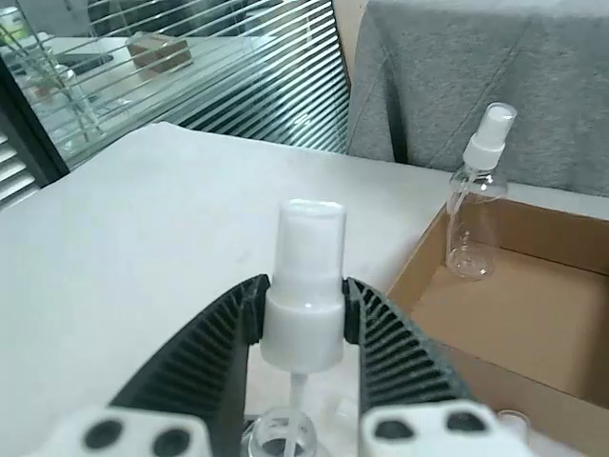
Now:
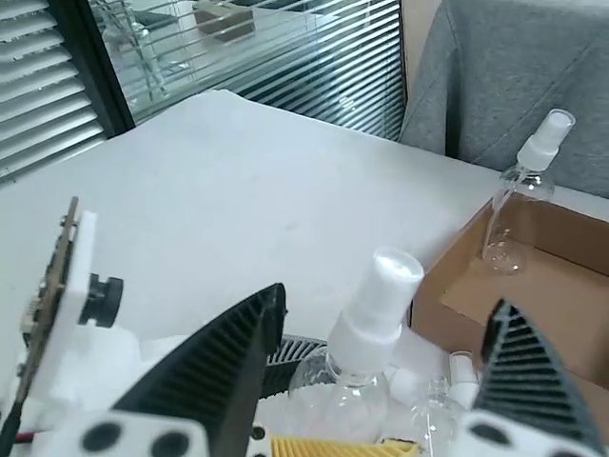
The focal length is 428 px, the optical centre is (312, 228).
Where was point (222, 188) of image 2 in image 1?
[167, 227]
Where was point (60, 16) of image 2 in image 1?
out of view
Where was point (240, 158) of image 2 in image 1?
[184, 193]
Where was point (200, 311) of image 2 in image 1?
hidden
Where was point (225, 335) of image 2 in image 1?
on the gripper
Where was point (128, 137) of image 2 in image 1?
[62, 184]
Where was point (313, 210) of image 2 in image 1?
[267, 239]
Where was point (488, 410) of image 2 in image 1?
on the gripper
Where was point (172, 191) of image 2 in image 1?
[114, 238]
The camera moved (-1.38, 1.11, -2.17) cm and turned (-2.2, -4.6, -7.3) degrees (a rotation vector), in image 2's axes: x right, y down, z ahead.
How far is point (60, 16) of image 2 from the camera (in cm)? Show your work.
Match in image 1: out of view, so can't triangulate
Depth ≈ 64.7 cm
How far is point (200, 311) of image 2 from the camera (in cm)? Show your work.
Match in image 1: hidden, so can't triangulate
Depth ≈ 40.9 cm
